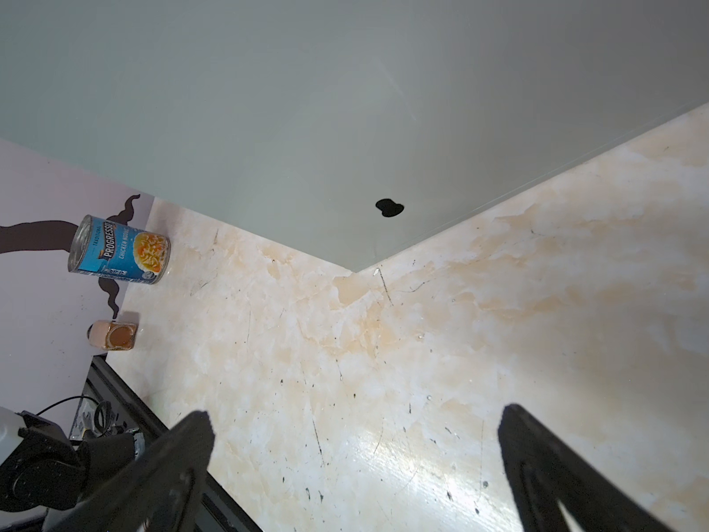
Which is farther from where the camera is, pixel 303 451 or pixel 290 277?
pixel 290 277

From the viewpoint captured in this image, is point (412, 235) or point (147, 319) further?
point (147, 319)

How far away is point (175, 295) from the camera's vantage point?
473mm

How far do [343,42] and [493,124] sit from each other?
85mm

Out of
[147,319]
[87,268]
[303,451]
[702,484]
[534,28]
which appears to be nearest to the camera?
[534,28]

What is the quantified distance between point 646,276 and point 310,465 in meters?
0.271

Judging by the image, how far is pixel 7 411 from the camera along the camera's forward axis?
31.5cm

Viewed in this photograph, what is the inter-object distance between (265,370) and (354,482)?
0.448 ft

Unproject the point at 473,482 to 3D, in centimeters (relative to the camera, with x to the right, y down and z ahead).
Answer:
(7.4, 12.6, 19.3)

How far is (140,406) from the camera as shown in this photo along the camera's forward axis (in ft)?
1.524

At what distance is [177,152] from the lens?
0.120m

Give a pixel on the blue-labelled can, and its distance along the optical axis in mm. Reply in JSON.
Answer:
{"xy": [119, 248], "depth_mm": 459}

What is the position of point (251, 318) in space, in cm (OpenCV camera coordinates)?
(-12.0, 5.7, 35.2)

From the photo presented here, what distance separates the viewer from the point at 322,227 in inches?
7.62

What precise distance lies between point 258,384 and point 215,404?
3.11 inches

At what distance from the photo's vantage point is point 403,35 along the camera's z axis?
0.096m

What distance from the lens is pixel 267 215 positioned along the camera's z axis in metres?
0.170

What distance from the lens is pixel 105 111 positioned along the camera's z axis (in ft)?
0.326
